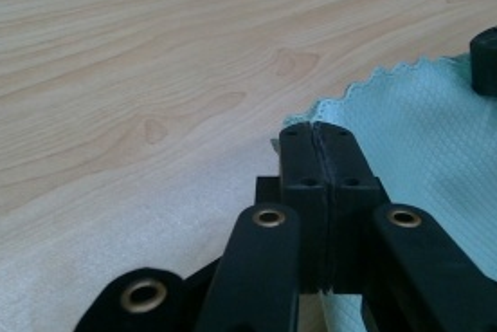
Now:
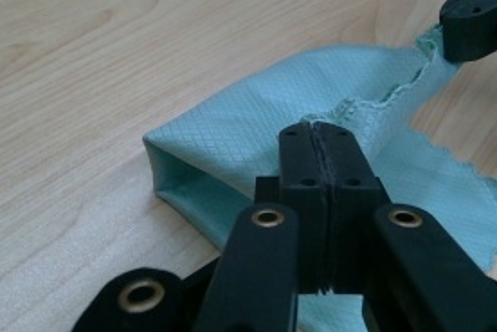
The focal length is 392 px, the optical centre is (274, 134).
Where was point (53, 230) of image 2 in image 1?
out of view
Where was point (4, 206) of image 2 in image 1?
out of view
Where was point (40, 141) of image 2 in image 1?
out of view
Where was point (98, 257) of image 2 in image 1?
out of view
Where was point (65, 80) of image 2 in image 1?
hidden
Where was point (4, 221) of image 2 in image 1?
out of view
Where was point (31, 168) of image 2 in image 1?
out of view
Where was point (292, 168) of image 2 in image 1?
on the gripper
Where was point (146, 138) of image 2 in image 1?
out of view
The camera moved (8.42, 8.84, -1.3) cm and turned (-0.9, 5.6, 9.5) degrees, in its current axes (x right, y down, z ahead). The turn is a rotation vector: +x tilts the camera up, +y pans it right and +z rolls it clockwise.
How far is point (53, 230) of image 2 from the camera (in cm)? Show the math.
In image 1: out of view, so can't triangulate
Depth by eye ~ 14.3 cm
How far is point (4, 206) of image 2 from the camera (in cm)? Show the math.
In image 1: out of view, so can't triangulate
Depth by eye ~ 14.4 cm
